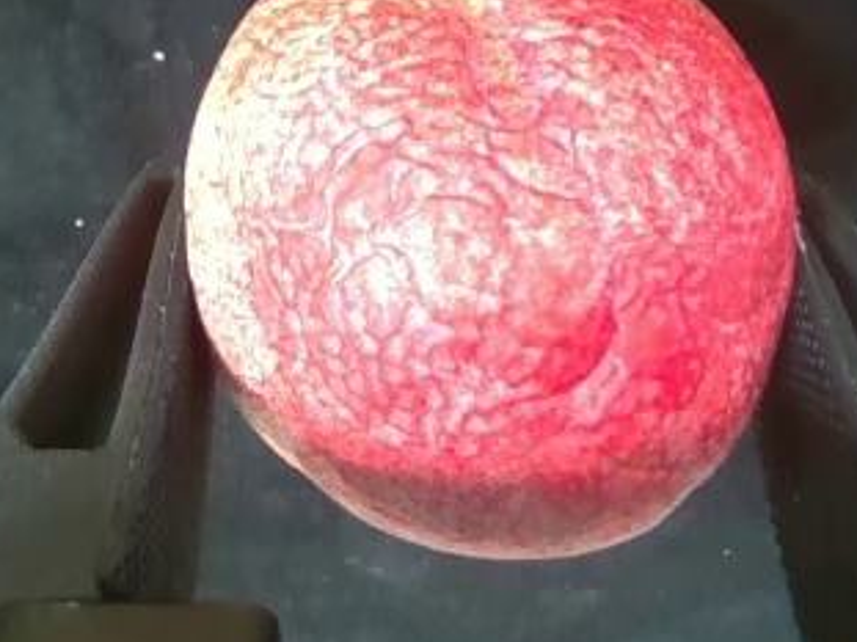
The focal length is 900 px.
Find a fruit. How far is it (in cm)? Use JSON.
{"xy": [494, 194], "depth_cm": 8.7}
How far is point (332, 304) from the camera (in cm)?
8.9
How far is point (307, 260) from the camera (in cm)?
9.0
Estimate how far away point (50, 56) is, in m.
0.131
